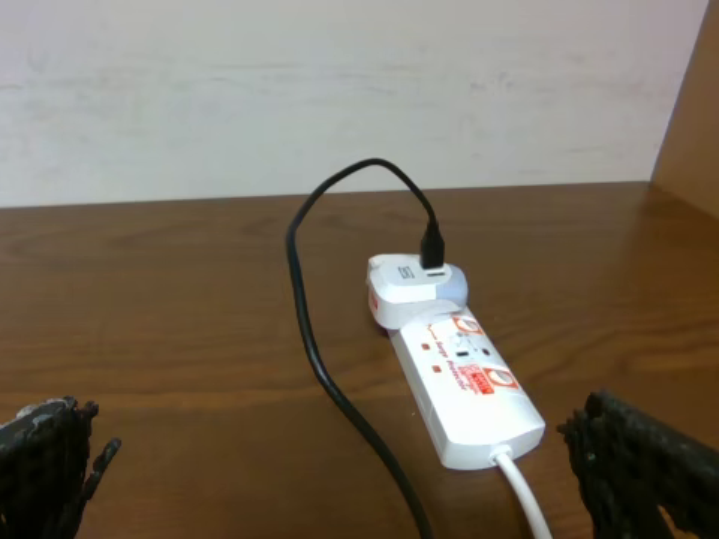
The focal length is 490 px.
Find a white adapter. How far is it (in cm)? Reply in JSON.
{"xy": [484, 421], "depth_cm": 27.3}
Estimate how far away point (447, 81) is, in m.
0.57
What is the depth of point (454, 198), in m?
0.61
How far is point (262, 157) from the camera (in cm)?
58.3
